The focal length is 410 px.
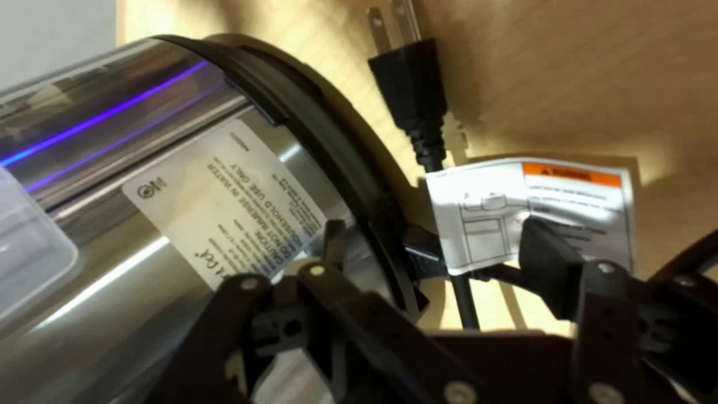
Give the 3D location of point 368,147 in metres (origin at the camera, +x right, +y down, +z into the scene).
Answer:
(0.004, -0.030, 0.226)

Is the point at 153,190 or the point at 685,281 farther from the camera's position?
the point at 153,190

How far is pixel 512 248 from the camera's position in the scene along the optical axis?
0.17 metres

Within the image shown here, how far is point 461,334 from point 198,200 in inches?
4.19

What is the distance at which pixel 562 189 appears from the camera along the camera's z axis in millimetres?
155

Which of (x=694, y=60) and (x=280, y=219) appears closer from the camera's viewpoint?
(x=694, y=60)

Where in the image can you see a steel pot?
(134, 247)

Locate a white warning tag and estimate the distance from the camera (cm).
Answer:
(500, 193), 16.5 cm

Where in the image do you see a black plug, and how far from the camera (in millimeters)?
[412, 81], 159 millimeters

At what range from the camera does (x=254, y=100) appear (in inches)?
7.12

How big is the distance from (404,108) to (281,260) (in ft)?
0.26

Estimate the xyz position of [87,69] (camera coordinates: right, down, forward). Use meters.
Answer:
(-0.120, -0.058, 0.181)

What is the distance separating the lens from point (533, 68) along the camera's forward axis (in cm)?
14.6

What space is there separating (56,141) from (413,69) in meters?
0.13

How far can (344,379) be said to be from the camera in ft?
0.34

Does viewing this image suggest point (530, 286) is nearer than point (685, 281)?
No

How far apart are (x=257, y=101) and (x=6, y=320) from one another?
11.4 centimetres

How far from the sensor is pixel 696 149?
128 mm

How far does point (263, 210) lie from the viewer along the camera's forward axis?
0.16 meters

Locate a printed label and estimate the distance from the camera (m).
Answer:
[229,197], 0.159 m

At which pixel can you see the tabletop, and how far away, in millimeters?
[589,84], 137 millimeters

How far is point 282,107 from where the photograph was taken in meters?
0.18
